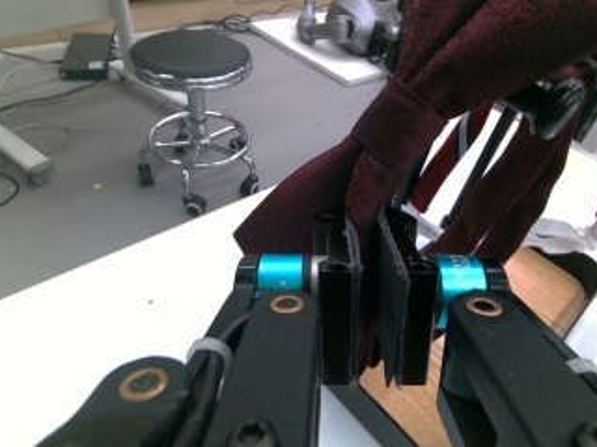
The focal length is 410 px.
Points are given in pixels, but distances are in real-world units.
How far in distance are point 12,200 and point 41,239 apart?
206 mm

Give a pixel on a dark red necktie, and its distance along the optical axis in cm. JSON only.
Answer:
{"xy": [450, 103], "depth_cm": 8.1}

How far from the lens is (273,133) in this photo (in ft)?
5.228

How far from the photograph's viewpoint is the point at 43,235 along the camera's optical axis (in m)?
1.137

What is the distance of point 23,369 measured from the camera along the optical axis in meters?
0.222

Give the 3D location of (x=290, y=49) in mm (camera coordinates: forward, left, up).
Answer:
(2187, 42, 942)

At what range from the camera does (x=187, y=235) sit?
33.1 centimetres

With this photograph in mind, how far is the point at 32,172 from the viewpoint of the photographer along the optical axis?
4.096ft

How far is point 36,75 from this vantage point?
5.840 ft

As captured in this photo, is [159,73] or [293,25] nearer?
[159,73]

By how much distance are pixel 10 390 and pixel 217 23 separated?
2.566 m

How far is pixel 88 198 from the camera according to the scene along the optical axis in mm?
1251

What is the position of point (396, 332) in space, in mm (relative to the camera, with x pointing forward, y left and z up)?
(80, -20, -22)

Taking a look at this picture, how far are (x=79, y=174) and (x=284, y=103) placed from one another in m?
0.860

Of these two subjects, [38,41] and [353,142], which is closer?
[353,142]

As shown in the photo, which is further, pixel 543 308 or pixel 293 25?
pixel 293 25

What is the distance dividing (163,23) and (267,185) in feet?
4.852

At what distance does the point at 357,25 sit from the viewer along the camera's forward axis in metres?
2.041
